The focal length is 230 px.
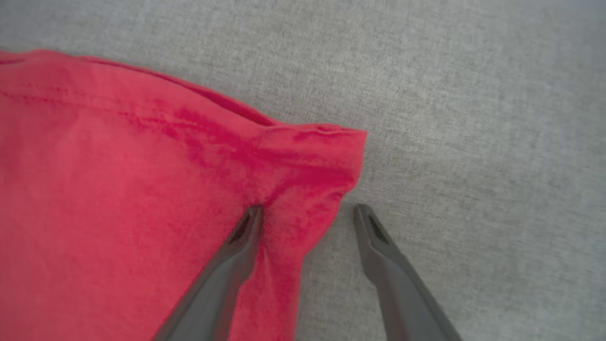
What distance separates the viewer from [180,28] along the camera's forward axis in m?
0.101

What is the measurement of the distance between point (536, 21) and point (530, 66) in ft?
0.074

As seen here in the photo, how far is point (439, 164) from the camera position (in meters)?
0.099

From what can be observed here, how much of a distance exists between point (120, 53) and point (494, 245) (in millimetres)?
179

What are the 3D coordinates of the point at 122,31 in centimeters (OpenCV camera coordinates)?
(-8.0, -6.2, 10.1)

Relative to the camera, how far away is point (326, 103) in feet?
0.327

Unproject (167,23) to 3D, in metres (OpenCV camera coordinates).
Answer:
(-0.059, -0.064, 0.101)

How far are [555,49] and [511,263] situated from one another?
0.098 meters

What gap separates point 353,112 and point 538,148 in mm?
82

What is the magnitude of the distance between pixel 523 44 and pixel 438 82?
44 mm

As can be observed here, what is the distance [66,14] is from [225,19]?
0.076 metres

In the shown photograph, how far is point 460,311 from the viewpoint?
97 mm

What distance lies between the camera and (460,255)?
9.7cm

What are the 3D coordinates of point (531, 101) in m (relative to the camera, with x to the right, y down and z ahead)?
(0.100, -0.030, 0.099)

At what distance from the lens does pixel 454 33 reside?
10.0cm

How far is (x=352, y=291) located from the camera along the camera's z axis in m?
0.096

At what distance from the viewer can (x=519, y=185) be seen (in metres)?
0.098

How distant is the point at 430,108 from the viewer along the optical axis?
0.099 m
